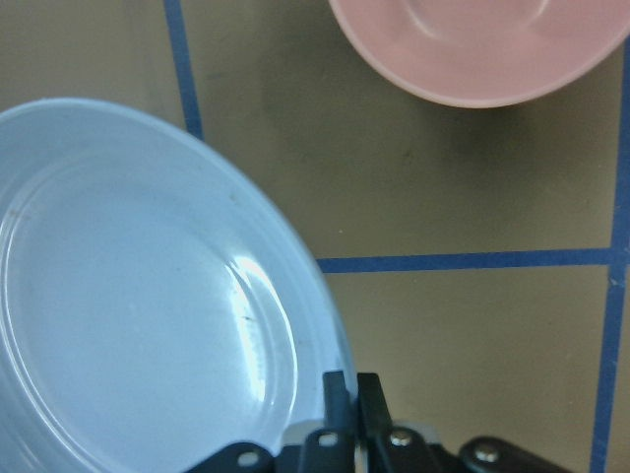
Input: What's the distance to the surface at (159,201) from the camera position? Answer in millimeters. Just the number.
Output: 195
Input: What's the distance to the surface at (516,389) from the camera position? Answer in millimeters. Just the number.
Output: 294
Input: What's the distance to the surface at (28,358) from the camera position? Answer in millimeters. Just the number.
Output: 209
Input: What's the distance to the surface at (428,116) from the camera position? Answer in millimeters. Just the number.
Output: 254
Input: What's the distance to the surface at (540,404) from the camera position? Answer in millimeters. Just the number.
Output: 295
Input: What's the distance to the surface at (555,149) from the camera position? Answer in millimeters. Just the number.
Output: 249
